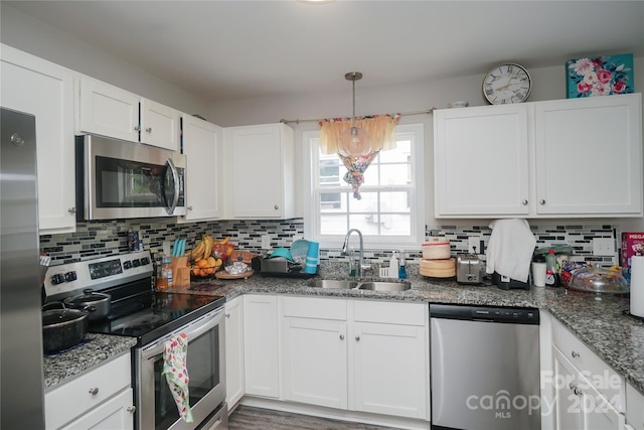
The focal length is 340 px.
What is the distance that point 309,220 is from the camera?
3.03 meters

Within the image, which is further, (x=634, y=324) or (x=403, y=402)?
(x=403, y=402)

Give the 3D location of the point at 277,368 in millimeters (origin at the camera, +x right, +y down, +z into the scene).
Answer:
(-314, 1074, 2367)

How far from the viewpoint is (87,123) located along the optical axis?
1665 mm

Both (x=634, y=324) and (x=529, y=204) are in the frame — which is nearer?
(x=634, y=324)

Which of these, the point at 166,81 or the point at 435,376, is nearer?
the point at 435,376

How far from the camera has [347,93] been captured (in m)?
2.87

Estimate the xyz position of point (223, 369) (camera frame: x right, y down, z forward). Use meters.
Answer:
(-0.63, 0.99, 2.17)

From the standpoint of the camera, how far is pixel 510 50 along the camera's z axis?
220 centimetres

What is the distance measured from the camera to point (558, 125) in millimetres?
2213

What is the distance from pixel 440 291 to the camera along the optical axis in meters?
2.20

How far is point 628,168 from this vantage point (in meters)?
2.12

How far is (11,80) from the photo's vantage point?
1.35 metres

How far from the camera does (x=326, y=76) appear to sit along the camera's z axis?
2578mm

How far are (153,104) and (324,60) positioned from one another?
1.15 m

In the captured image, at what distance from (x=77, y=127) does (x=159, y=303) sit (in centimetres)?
107

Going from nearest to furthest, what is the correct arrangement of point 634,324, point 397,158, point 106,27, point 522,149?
point 634,324
point 106,27
point 522,149
point 397,158

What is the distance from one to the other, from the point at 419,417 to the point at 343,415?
1.69 feet

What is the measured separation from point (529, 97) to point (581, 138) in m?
0.51

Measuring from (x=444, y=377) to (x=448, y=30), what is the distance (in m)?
2.06

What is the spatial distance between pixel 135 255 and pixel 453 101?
8.43ft

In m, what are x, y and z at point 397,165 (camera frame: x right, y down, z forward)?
(0.64, -0.42, 2.85)

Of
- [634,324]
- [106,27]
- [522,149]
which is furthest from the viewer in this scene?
[522,149]
